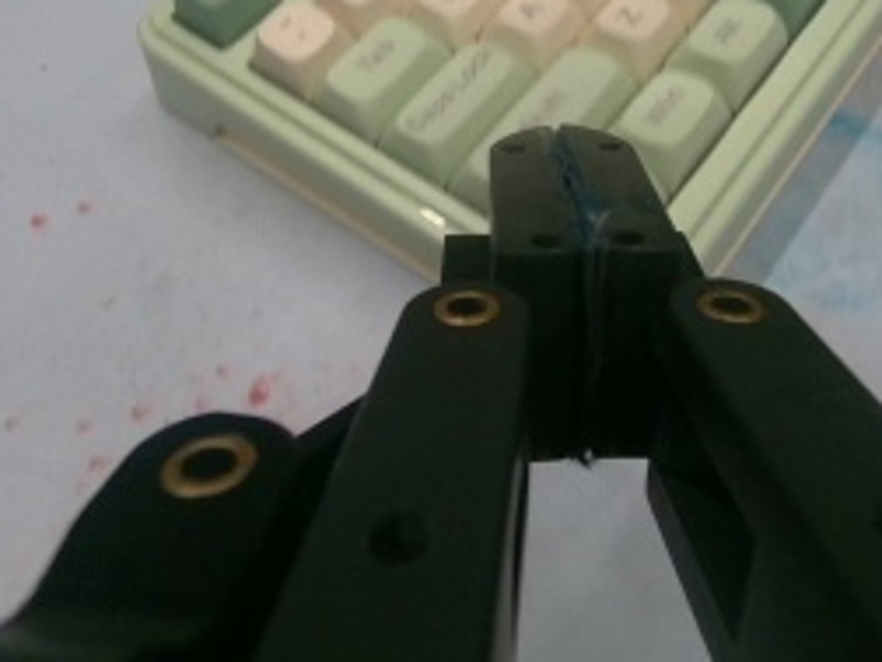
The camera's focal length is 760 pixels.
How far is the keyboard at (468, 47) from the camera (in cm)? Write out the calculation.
Real span: about 16.6 cm
Edge pixels: (145, 47), (876, 47)
Apparent span = 876 - 145 = 731 px
Distance = focal length * real span / apparent span = 760 * 16.6 / 731 = 17.3 cm
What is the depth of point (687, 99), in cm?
14.5
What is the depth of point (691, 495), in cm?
7.8
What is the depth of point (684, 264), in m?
0.087
